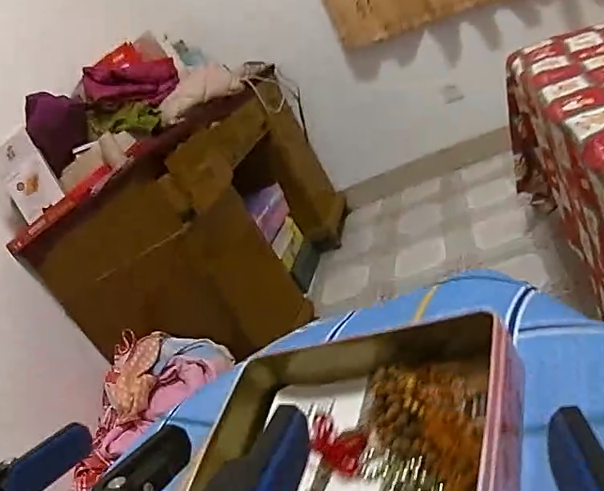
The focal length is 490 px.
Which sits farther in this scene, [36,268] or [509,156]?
[509,156]

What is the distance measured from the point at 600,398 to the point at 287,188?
1.793m

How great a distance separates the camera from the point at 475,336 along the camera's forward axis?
27.4 cm

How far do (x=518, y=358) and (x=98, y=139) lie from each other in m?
1.445

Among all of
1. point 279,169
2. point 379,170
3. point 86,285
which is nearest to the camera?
point 86,285

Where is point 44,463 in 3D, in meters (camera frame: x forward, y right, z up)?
(0.196, -0.130, -0.097)

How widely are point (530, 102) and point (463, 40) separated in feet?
3.710

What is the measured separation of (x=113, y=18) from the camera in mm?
2062

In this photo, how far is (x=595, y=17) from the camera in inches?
64.86

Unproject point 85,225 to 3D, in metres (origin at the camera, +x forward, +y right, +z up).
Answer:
(1.238, -0.592, 0.064)

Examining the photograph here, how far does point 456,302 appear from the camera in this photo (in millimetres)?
358

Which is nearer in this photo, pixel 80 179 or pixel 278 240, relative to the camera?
pixel 80 179

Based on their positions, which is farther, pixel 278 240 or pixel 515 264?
pixel 278 240

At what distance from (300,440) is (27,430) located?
1.377 metres

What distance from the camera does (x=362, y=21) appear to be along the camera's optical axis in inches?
73.84

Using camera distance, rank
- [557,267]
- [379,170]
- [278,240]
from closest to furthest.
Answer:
[557,267], [278,240], [379,170]

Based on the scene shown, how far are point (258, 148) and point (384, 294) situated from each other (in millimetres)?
745

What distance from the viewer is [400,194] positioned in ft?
7.312

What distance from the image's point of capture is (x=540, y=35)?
1.769m

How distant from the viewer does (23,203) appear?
1.263 m

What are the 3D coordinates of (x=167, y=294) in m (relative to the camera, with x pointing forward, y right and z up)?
(1.296, -0.369, -0.125)

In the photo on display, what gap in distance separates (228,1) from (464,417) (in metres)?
2.151

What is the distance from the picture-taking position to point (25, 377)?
1.210 metres
